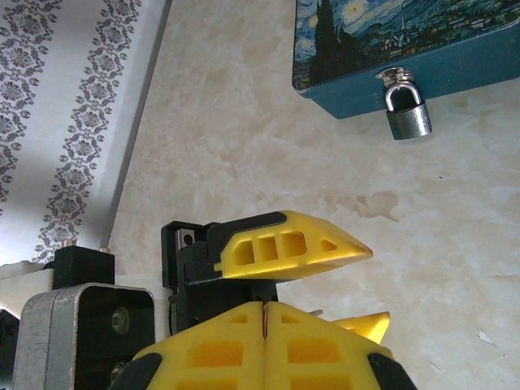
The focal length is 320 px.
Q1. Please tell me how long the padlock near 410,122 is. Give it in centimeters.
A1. 5 cm

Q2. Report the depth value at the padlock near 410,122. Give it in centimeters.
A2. 27 cm

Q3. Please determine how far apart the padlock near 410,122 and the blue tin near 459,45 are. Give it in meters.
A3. 0.07 m

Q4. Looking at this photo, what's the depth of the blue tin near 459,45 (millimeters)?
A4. 210 mm

